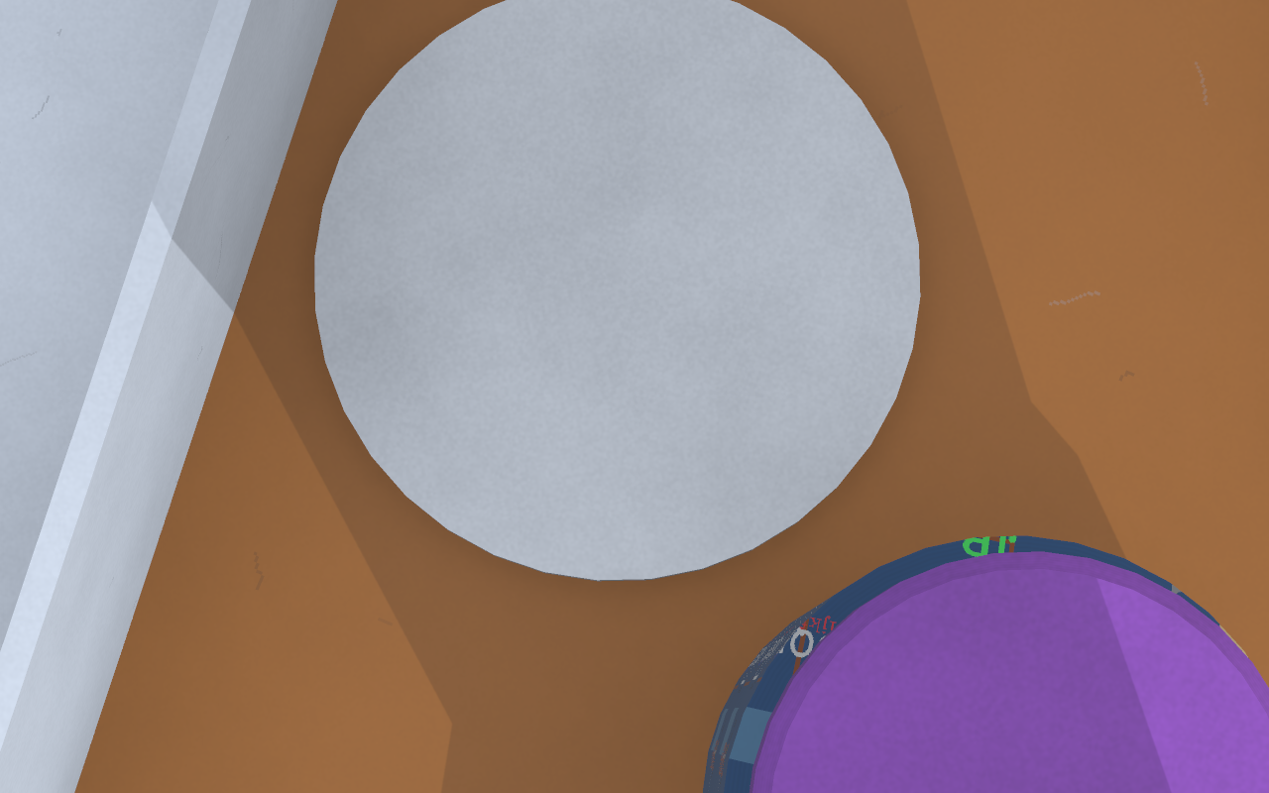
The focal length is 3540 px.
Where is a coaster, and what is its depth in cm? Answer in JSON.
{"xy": [617, 283], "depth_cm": 53.8}
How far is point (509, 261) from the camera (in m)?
0.539
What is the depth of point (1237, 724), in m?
0.387
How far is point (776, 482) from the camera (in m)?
0.536
